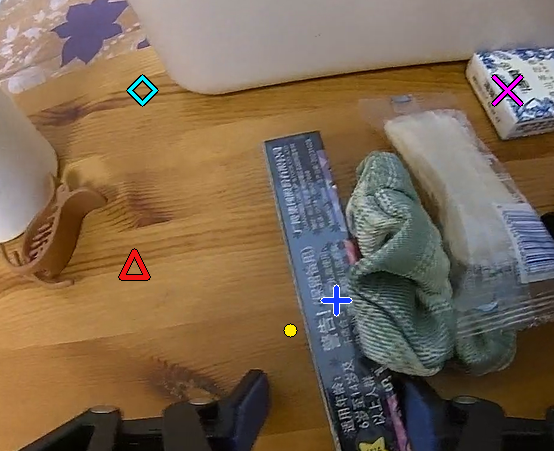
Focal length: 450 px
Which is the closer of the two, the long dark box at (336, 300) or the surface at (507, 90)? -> long dark box at (336, 300)
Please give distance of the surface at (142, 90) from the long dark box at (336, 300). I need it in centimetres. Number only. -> 14.8
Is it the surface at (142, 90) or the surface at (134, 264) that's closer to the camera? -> surface at (134, 264)
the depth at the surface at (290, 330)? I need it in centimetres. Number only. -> 16.0
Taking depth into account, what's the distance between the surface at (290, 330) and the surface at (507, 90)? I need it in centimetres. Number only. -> 13.8
